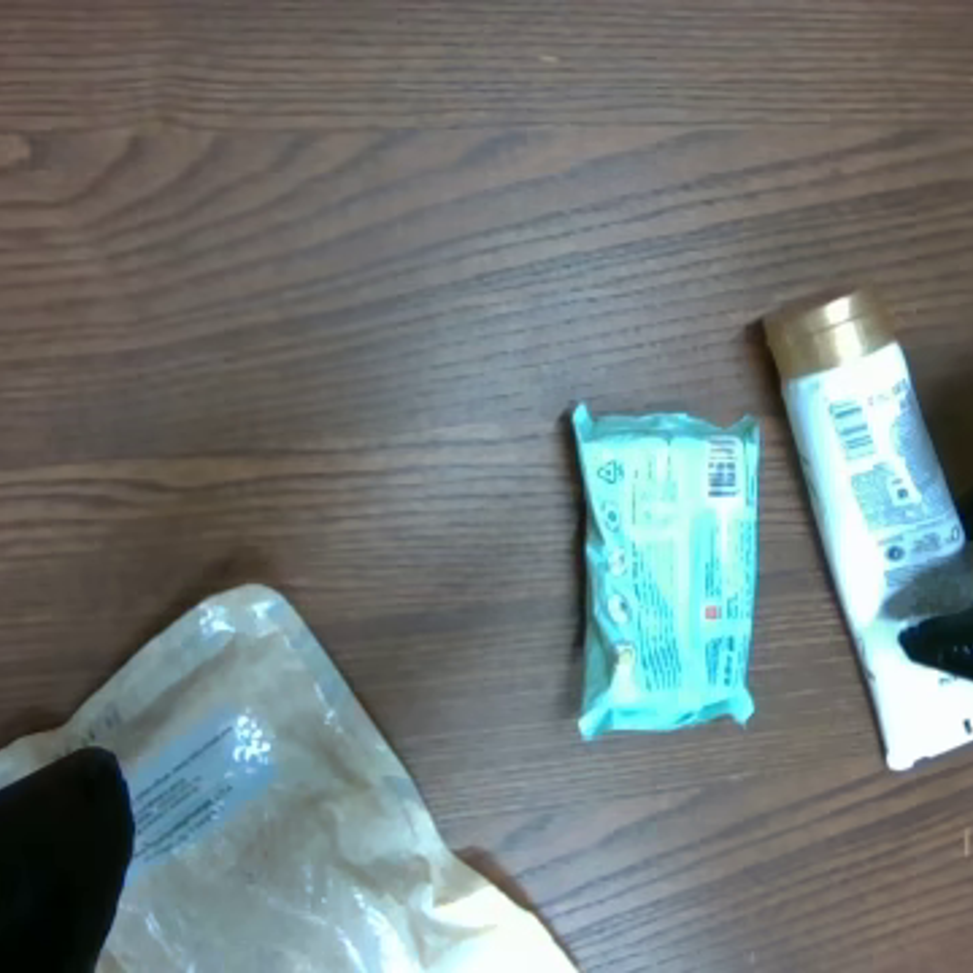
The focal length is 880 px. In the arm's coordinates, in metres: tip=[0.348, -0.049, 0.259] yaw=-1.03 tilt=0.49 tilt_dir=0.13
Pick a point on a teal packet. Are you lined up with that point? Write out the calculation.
Teal packet: pixel (668, 468)
Spot straight below the gripper: (433, 564)
Error right in the picture ≈ 0.090 m
Error up in the picture ≈ 0.039 m
Picture right, in the arm's axes = (cos(yaw), sin(yaw)) = (cos(-1.03), sin(-1.03)) = (0.515, -0.857)
Picture up, in the arm's axes = (-sin(yaw), cos(yaw)) = (0.857, 0.515)
Move = error right * picture right + error up * picture up = 0.090 * (0.515, -0.857) + 0.039 * (0.857, 0.515) = (0.080, -0.057) m
Goal = tip + move = (0.348, -0.049) + (0.080, -0.057) = (0.428, -0.106) m
Length of the move = sqrt(0.080^2 + (-0.057)^2) = 0.098 m
Lined up (within 0.02 m)? 0.098 >= 0.02, so no
